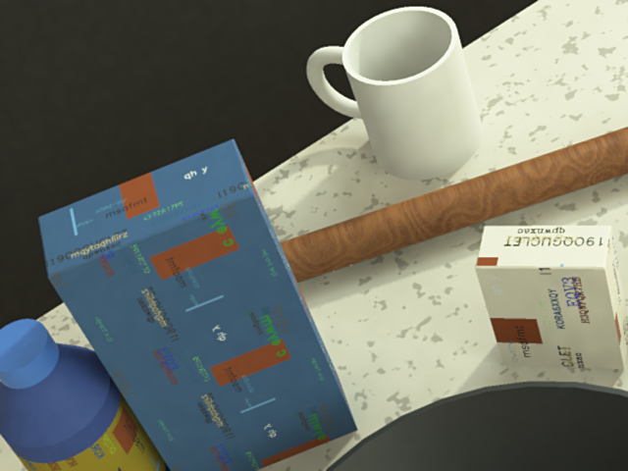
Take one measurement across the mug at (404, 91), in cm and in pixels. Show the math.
Physical span ≈ 9.9 cm
Endpoints: (365, 23), (450, 171)
Span in pixels = sqrt((450 - 365)^2 + (171 - 23)^2) = 171 px
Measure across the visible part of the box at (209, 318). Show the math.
Physical span ≈ 9.5 cm
Endpoints: (104, 365), (296, 280)
Span in pixels = sqrt((296 - 104)^2 + (365 - 280)^2) = 210 px
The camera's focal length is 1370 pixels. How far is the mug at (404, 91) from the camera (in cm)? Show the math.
Distance = focal length * physical span / span in pixels = 1370 * 9.9 / 171 = 79.3 cm
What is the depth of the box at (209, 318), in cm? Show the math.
Distance = focal length * physical span / span in pixels = 1370 * 9.5 / 210 = 62.0 cm
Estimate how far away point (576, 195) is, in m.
0.76
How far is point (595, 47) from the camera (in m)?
0.84
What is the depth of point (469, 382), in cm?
69.7
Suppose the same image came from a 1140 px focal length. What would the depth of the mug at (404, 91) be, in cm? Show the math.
Distance = focal length * physical span / span in pixels = 1140 * 9.9 / 171 = 66.0 cm
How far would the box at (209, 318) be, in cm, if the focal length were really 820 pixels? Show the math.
Distance = focal length * physical span / span in pixels = 820 * 9.5 / 210 = 37.1 cm
